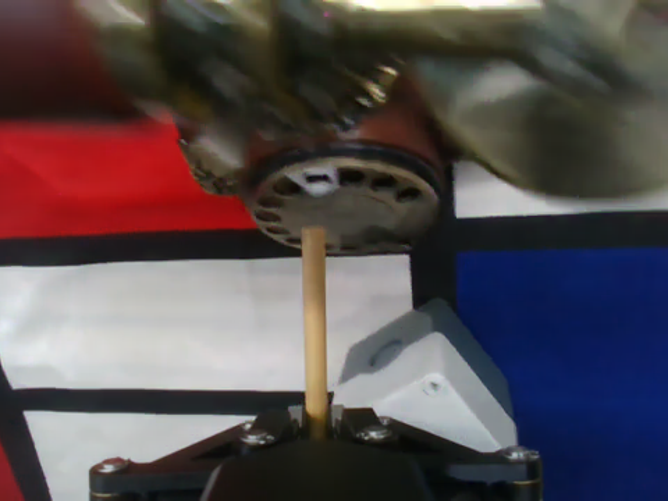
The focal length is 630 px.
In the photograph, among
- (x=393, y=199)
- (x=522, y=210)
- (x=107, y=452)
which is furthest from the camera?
(x=107, y=452)

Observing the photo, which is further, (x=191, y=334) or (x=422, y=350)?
(x=191, y=334)

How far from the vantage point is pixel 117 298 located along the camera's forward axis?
1.323 ft

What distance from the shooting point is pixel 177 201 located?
1.222ft

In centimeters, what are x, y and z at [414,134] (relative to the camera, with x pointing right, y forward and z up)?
(3.1, 24.7, 4.6)

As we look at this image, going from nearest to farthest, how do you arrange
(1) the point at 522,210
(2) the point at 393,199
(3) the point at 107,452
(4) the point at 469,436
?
(2) the point at 393,199
(4) the point at 469,436
(1) the point at 522,210
(3) the point at 107,452

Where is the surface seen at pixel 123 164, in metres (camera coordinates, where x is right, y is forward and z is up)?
(-0.124, 0.368, 0.050)

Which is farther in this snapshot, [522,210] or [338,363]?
[338,363]

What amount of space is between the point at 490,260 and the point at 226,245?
0.156 metres

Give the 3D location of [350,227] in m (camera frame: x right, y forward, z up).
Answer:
(0.007, 0.283, 0.010)

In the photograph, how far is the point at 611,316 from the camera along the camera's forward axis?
364 mm

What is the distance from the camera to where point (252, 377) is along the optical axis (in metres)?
0.414

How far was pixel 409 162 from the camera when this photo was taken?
24.5 centimetres

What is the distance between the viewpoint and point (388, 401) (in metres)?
0.312

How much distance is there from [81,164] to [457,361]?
243mm

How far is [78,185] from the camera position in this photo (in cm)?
37.7

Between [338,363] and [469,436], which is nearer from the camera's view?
[469,436]

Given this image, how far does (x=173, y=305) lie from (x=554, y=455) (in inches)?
10.30

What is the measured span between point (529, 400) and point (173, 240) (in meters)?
0.241

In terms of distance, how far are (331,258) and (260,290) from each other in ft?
0.164

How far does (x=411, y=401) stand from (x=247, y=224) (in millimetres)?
141

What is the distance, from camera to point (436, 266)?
36.7cm

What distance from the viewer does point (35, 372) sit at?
1.424 ft
